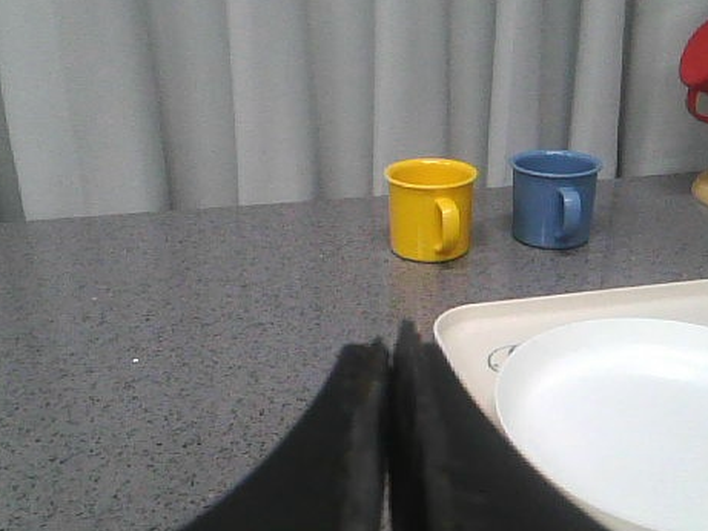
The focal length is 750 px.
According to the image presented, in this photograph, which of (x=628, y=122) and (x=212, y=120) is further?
(x=628, y=122)

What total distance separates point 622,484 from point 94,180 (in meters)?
0.564

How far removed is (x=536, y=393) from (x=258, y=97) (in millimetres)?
424

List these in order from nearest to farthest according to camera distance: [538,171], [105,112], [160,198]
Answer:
[538,171]
[105,112]
[160,198]

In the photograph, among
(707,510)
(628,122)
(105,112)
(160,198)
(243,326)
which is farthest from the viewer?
(628,122)

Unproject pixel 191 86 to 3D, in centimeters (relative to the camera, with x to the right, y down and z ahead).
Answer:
(-15.7, -17.4, 73.3)

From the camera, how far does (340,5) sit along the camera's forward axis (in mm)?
717

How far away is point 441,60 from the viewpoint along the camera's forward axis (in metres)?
0.746

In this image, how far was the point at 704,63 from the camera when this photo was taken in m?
0.666

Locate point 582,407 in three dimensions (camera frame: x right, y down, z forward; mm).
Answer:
(129, 80, 424)

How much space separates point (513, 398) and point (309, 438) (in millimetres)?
357

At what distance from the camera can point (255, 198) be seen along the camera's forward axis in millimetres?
773

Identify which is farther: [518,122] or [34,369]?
[518,122]

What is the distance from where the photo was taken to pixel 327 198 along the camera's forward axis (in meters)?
0.794

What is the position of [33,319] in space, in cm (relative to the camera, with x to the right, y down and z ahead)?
(-22.6, 3.8, 55.2)

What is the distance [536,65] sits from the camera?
2.449ft

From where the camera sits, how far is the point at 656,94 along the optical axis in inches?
31.32

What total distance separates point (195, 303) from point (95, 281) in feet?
0.315

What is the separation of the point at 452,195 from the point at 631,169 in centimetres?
33.8

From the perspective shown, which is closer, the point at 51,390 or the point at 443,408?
the point at 443,408

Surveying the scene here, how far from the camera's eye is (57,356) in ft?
1.650

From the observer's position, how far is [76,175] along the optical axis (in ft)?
2.410

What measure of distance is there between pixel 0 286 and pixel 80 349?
0.465ft
